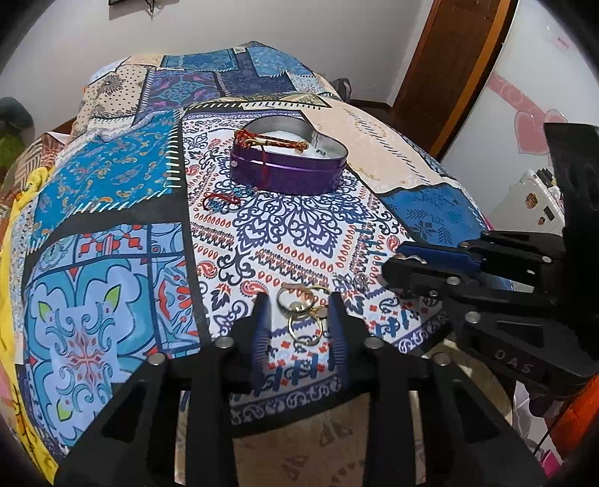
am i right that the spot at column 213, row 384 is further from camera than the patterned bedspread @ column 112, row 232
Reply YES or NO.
NO

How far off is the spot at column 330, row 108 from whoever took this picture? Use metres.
Roughly 0.348 m from the viewpoint.

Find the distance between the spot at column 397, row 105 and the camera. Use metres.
It's 1.776 m away.

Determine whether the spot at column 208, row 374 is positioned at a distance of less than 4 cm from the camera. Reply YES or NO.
NO

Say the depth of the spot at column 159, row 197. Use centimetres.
The camera is 17.0 cm from the spot at column 159, row 197.

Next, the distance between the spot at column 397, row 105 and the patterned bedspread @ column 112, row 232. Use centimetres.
Straight line: 234.3 cm.

